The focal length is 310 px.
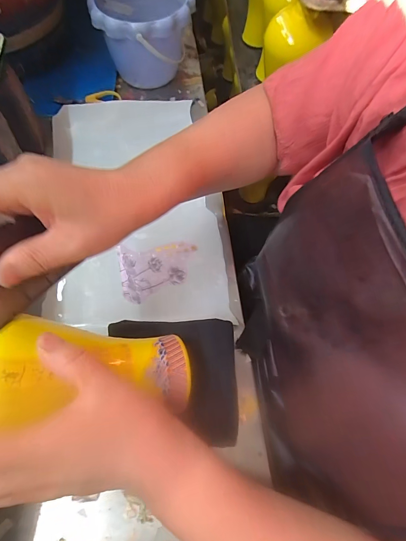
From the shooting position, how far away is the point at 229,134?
0.29 metres

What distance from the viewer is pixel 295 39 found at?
1.625ft

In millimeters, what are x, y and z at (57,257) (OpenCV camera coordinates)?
(-98, -9, 202)

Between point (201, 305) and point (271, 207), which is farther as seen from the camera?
point (271, 207)

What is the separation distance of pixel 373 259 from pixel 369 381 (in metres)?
0.08

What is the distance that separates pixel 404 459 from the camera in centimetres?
19.4

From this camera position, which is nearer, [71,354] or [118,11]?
[71,354]

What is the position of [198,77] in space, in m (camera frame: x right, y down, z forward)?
(-0.010, -0.348, 0.568)

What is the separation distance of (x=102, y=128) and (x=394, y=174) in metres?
0.43

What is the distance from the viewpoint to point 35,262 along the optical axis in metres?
0.20

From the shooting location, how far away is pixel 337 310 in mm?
222

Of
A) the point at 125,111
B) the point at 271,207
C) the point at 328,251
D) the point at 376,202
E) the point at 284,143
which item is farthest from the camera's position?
the point at 271,207

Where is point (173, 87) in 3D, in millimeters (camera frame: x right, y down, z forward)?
(-53, -323, 553)

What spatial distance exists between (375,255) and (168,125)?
0.44 m

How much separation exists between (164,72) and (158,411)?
53.4 cm

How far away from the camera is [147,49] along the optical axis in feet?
1.51

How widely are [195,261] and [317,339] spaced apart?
0.20 meters

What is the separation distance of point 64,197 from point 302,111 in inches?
8.57

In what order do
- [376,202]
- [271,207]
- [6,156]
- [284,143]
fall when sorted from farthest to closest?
1. [271,207]
2. [6,156]
3. [284,143]
4. [376,202]

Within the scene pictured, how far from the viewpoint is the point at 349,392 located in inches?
8.67

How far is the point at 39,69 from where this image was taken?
20.56 inches

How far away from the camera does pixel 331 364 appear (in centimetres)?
22.9
